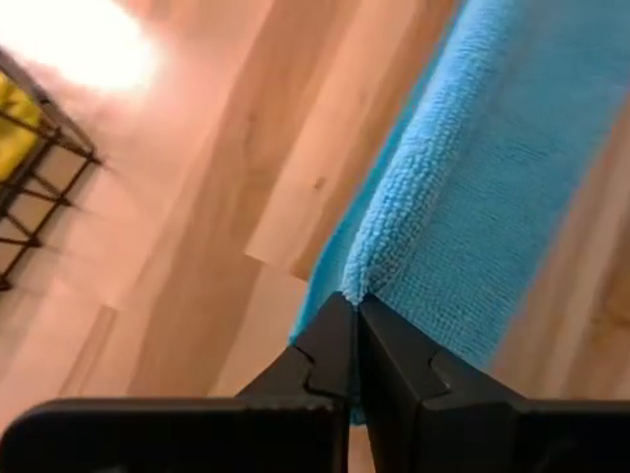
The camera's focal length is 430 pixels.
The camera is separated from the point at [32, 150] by 0.218 metres.
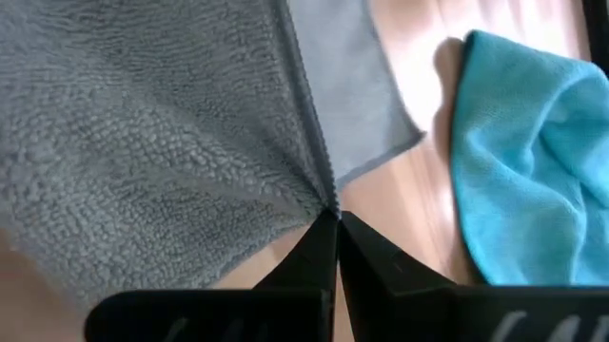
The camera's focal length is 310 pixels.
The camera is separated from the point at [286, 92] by 0.141 metres.
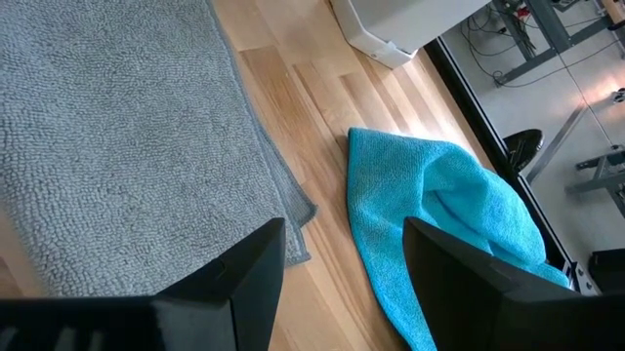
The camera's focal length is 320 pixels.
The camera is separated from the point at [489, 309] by 0.062 metres.
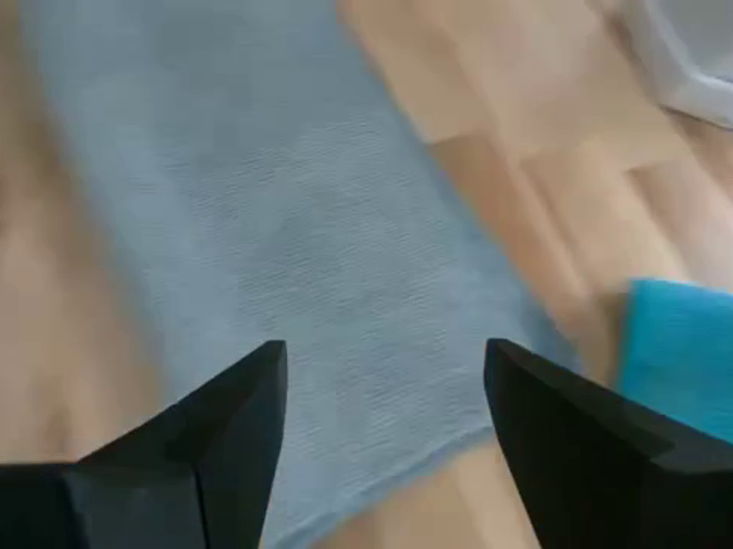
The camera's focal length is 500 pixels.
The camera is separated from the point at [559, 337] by 0.215 metres.
